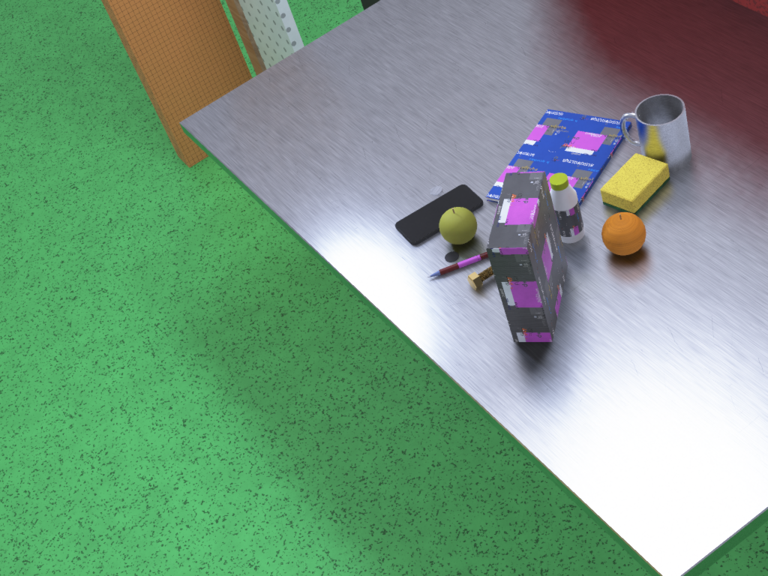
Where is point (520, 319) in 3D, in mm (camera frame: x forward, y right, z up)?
(2034, 212, -49)

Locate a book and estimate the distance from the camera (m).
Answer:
[566,150], 2.357 m

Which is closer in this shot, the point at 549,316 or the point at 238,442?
the point at 549,316

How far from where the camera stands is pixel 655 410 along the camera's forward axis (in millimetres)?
1910

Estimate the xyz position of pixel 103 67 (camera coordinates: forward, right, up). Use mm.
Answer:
(4434, -955, 748)

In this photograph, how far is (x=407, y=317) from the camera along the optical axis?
2.182 metres

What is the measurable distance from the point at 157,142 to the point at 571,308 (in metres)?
2.231

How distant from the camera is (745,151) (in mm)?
2242

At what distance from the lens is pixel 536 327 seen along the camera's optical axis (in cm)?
203.9

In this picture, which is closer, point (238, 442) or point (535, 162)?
point (535, 162)

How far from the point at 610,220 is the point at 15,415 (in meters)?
1.839

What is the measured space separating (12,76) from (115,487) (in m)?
2.027

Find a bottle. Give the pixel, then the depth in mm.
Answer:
(566, 208), 2147 mm

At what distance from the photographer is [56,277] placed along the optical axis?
3.694 metres

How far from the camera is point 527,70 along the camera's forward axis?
8.444ft

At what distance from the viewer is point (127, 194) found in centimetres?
388.1

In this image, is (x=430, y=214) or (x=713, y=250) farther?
(x=430, y=214)

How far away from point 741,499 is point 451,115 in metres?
1.051

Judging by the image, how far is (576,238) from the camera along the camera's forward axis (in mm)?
2194
